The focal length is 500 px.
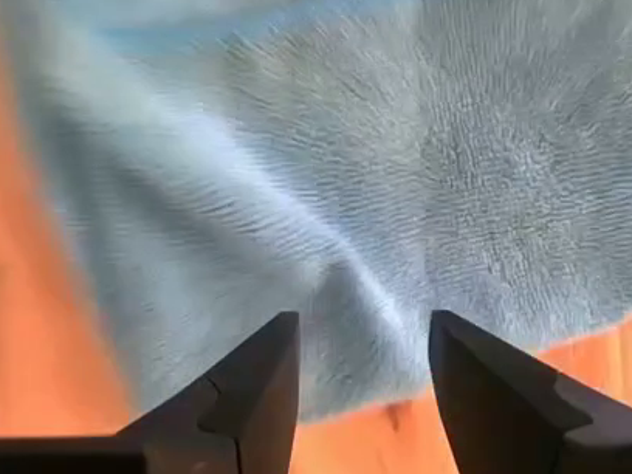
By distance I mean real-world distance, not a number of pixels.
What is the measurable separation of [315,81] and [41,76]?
0.261 ft

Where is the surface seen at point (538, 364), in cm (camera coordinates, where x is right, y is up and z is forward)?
(3.4, -2.0, 7.6)

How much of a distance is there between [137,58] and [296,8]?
50 mm

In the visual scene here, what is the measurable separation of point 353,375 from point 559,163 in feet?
0.348

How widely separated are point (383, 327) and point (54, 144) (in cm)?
11.9

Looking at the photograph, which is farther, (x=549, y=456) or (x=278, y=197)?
(x=278, y=197)

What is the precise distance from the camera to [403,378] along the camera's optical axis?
0.178 metres

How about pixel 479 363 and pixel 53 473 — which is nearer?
pixel 53 473

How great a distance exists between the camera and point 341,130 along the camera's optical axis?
0.162 metres

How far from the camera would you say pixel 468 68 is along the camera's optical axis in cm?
16.8

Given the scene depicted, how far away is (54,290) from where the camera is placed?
15.2cm

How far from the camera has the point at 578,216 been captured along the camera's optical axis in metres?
0.184

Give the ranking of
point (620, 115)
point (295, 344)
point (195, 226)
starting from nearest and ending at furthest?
point (295, 344), point (195, 226), point (620, 115)

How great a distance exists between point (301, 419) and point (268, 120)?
4.01 inches

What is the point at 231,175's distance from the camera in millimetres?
157

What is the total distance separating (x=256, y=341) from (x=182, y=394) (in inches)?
0.83

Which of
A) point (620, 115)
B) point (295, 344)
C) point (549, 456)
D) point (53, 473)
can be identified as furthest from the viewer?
point (620, 115)

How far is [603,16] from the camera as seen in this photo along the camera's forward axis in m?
0.174

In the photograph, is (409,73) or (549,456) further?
(409,73)

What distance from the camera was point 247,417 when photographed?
6.1 cm

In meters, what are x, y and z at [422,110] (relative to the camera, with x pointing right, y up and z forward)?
(0.035, 0.042, 0.167)

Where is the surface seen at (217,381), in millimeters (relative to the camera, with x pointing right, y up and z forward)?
(-14, -21, 71)

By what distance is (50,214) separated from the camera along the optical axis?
0.149 meters
